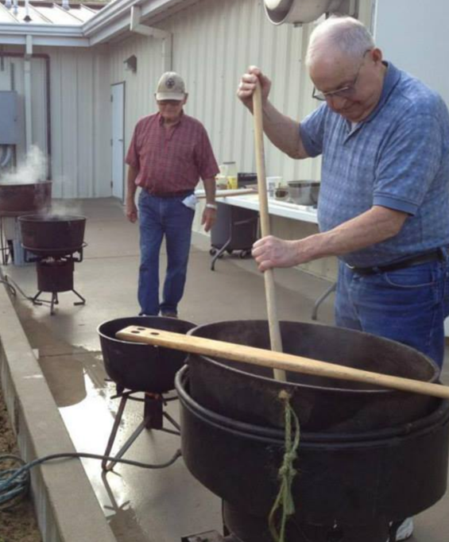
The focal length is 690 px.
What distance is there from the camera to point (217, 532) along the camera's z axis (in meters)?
2.02

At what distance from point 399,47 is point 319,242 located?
3.07m

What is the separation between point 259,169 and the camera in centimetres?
237

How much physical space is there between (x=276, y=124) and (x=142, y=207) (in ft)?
9.37

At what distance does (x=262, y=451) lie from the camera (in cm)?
166

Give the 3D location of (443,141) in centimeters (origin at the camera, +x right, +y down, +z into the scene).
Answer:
(73, -43, 229)

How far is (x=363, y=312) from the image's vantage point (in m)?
2.55

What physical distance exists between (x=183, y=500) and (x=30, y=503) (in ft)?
2.23

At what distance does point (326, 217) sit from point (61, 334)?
11.1ft

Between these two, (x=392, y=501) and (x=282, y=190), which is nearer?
(x=392, y=501)

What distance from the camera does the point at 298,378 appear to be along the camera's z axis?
7.61ft

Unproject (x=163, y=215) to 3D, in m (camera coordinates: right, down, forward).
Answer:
(-0.48, -0.43, 5.38)

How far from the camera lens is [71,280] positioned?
5957 millimetres

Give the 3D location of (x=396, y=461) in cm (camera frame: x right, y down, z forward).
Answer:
(42, 46, 166)

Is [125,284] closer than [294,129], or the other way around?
[294,129]

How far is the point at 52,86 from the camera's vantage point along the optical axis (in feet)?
48.0

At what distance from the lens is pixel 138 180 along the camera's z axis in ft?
17.9

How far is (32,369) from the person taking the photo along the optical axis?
13.0 feet

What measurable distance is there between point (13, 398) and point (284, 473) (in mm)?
2530

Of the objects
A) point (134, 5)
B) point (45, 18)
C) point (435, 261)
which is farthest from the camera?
point (45, 18)

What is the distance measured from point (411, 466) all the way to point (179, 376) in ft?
2.37

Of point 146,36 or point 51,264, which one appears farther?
point 146,36

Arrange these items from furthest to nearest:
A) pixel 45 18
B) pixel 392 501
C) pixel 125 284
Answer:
pixel 45 18
pixel 125 284
pixel 392 501
